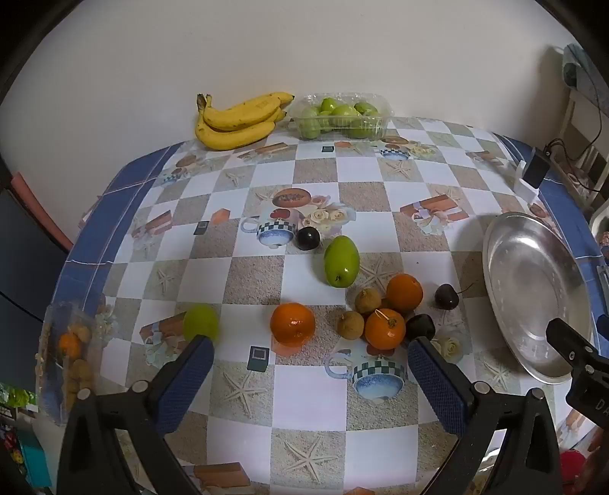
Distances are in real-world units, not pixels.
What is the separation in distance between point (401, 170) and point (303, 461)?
1.311 feet

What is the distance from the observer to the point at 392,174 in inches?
12.71

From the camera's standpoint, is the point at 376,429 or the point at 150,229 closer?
the point at 376,429

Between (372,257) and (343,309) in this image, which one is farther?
(372,257)

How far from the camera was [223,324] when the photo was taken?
0.235 metres

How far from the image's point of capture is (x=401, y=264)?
0.248 meters

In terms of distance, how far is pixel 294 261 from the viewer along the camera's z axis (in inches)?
10.48

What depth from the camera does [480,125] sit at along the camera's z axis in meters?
0.394

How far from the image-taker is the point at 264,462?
15.8 centimetres

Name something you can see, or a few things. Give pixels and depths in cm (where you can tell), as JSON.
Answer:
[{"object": "dark cherry", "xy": [446, 296], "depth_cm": 20.3}, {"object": "clear packet", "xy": [72, 354]}, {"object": "large green fruit", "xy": [341, 261], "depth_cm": 22.0}]

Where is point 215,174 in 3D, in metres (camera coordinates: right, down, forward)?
(-0.167, -0.167, 0.372)

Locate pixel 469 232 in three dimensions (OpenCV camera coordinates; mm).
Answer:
(216, -49, 259)

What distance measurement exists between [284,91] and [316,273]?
43.2cm

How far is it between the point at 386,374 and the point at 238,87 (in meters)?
0.591

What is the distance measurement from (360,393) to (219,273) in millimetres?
204

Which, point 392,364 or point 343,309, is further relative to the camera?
point 343,309

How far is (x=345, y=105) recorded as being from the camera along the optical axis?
0.365m

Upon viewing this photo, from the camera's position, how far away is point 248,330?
22.9cm
